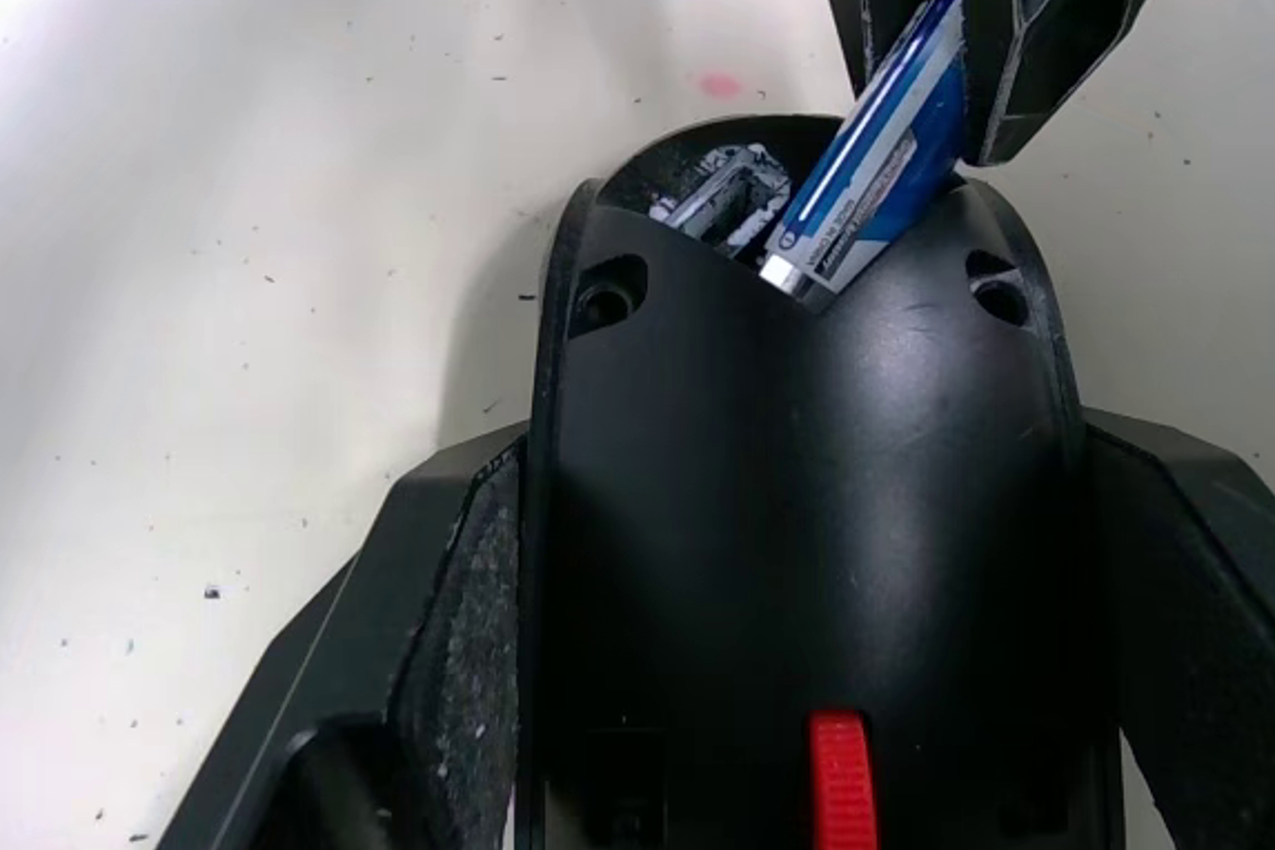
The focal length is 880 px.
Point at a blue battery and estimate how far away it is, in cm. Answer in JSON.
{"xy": [886, 165], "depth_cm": 9.2}
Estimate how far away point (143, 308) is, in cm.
11.9
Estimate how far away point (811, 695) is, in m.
0.08
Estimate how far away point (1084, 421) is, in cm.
9.0
